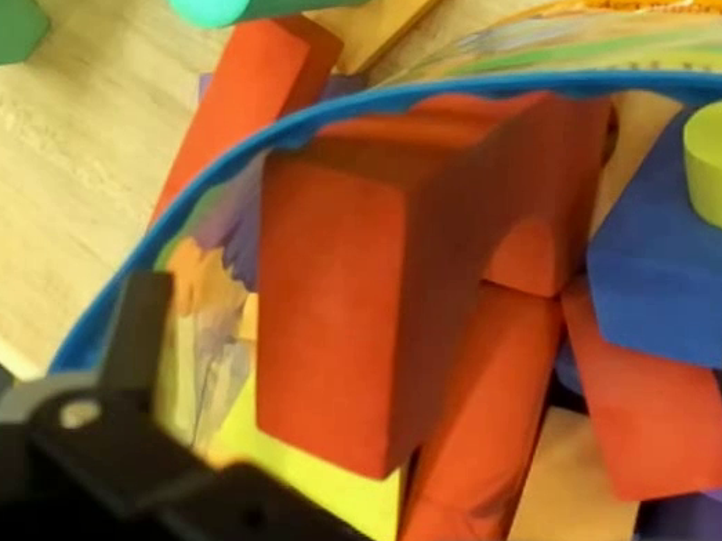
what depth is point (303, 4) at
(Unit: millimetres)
388 millimetres or so.
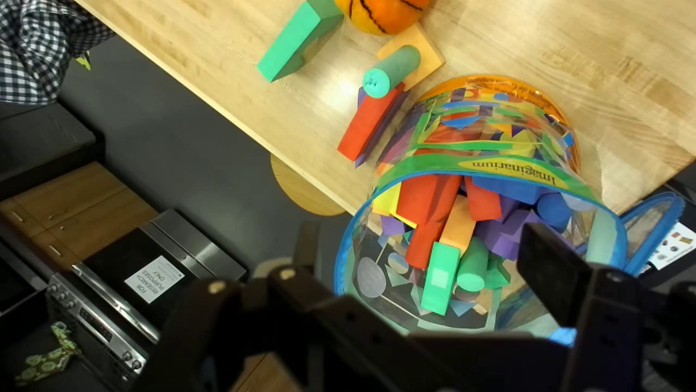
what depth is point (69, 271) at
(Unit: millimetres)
2232 millimetres or so.
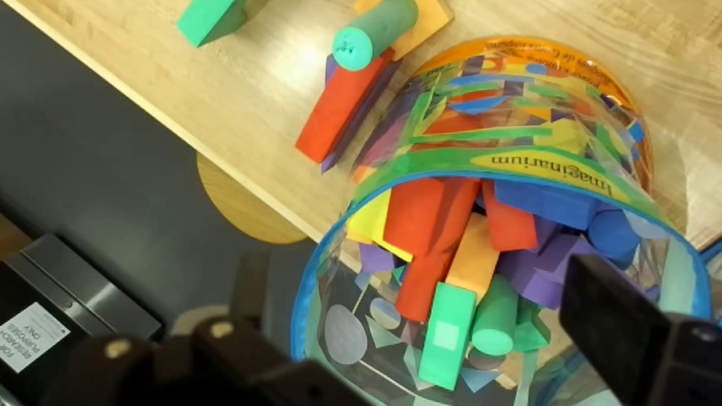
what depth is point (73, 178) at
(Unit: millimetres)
2496 millimetres or so.
